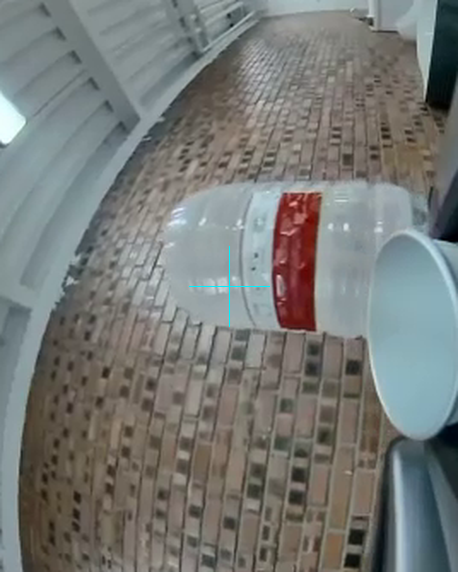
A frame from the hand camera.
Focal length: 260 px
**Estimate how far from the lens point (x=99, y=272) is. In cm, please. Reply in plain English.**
Estimated at 124.6 cm.

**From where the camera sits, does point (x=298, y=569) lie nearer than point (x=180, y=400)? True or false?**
True

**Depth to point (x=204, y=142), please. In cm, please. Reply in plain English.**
Maybe 145.6 cm.

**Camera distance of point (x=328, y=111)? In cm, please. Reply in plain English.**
I'd say 123.9 cm.

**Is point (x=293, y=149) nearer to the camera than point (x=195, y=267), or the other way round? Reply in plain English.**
Point (x=195, y=267) is closer to the camera.

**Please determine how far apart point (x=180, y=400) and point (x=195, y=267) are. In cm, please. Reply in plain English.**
Around 57.5 cm, point to point.

